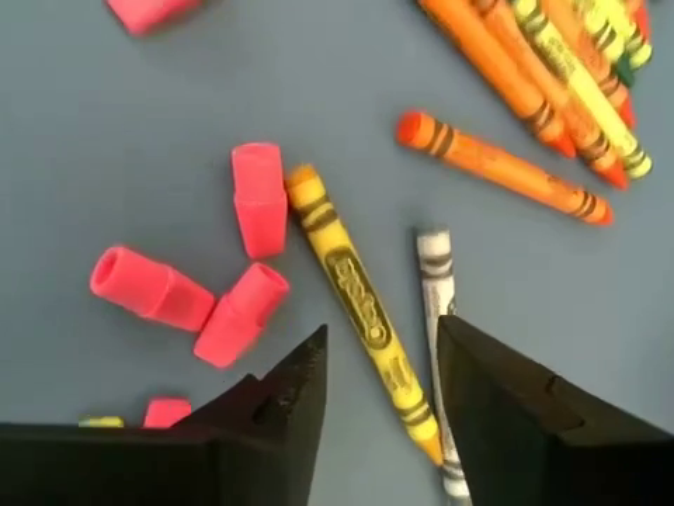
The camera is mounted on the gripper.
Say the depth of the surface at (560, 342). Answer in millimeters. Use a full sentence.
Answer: From where the picture was taken, the surface at (560, 342) is about 156 mm away.
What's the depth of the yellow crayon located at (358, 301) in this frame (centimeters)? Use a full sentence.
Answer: The yellow crayon located at (358, 301) sits 11.0 cm from the camera.
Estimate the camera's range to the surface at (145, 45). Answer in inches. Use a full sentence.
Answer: From the lens, the surface at (145, 45) is about 3.5 in away.
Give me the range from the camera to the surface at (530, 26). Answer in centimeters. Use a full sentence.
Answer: The distance between the lens and the surface at (530, 26) is 12.8 cm.
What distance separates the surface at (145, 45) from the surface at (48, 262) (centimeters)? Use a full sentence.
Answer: Taking depth into account, the surface at (145, 45) and the surface at (48, 262) are 4.6 cm apart.
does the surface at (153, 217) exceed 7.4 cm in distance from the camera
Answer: yes
